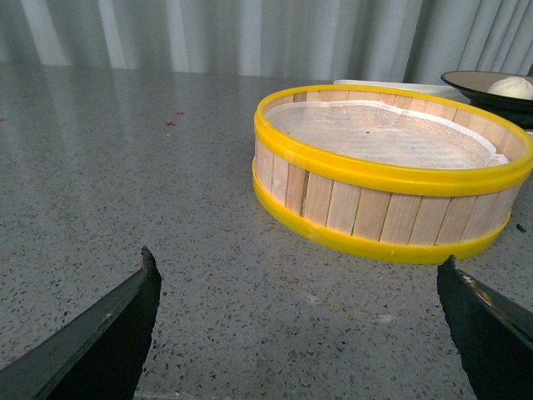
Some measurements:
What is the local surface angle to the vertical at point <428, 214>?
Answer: 1°
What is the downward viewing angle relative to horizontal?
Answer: 31°
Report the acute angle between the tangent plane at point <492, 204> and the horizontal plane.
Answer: 89°
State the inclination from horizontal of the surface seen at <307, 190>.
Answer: 89°
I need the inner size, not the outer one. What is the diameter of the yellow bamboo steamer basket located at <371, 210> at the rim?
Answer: 21.5 cm
